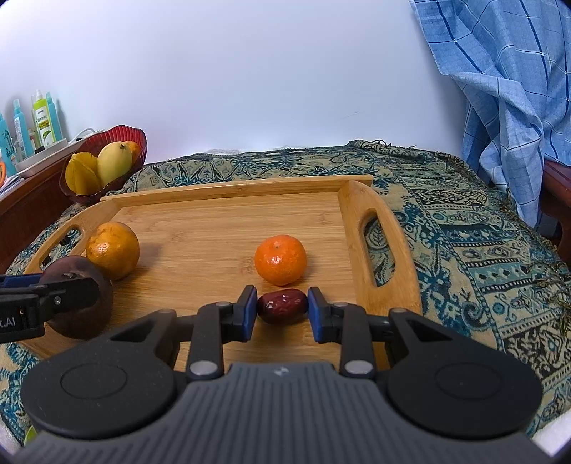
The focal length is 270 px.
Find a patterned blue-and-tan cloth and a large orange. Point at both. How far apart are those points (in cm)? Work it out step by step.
Patterned blue-and-tan cloth: at (492, 281), depth ≈ 17.4 cm
Large orange: at (280, 258), depth ≈ 17.8 cm
Offset in the image plane ≈ 18.5 cm
Depth offset = 17.8 - 17.4 = 0.4 cm
Straight-line distance = sqrt(offset in the image plane^2 + depth offset^2) = sqrt(18.5^2 + 0.4^2) = 18.5 cm
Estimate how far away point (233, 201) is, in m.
0.306
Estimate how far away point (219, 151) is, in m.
0.626
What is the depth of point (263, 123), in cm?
59.9
